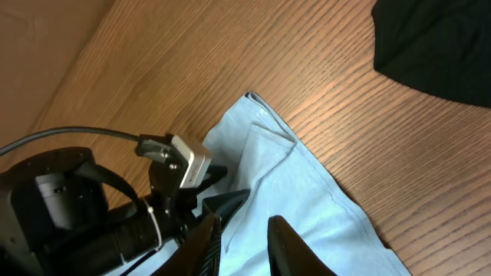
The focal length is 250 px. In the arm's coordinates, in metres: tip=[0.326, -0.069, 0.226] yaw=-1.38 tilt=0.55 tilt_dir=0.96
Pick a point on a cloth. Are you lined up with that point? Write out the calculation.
Cloth: pixel (432, 31)
Spot straight below the gripper: (317, 158)
Offset right in the image ≈ 0.112 m
Offset up in the image ≈ 0.137 m
Image right, in the arm's axes = (cos(yaw), sin(yaw)) = (cos(-1.38), sin(-1.38)) = (0.190, -0.982)
Image up, in the arm's axes = (-sin(yaw), cos(yaw)) = (0.982, 0.190)
Move = offset right × image right + offset up × image up = 0.112 × (0.190, -0.982) + 0.137 × (0.982, 0.190) = (0.156, -0.084) m
New position = tip + move = (0.326, -0.069) + (0.156, -0.084) = (0.482, -0.153) m
Length of the move = √(0.156² + (-0.084)²) = 0.177 m
Lined up (within 0.02 m)? 0.177 ≥ 0.02, so no
